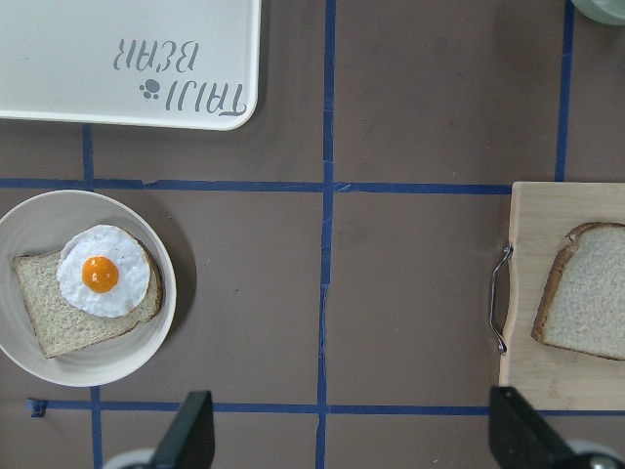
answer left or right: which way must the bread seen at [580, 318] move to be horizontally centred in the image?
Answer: left
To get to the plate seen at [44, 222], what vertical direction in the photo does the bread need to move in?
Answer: up
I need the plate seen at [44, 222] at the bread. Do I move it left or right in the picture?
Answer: right
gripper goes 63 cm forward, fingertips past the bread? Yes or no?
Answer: yes
